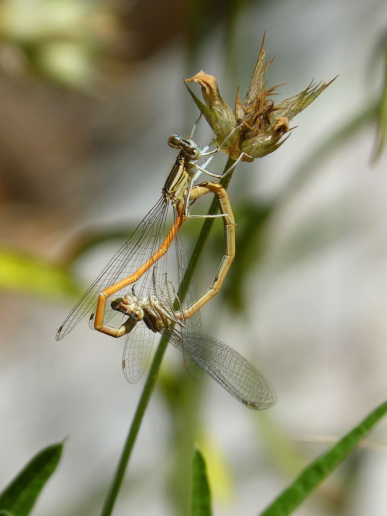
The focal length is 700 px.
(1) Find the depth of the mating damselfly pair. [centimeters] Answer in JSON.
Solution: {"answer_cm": 8.0}
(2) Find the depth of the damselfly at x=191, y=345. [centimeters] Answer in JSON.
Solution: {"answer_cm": 8.6}
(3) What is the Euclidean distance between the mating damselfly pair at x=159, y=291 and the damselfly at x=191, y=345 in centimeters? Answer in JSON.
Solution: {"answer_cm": 1.0}
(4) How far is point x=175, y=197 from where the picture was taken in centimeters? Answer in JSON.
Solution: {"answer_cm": 7.9}
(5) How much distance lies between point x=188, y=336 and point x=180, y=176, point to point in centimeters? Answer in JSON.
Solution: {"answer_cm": 2.0}
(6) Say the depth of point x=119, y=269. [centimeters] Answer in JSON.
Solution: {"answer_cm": 8.8}
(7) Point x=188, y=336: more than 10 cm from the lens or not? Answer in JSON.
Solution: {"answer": false}
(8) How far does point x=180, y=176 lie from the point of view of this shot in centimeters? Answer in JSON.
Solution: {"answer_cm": 7.8}
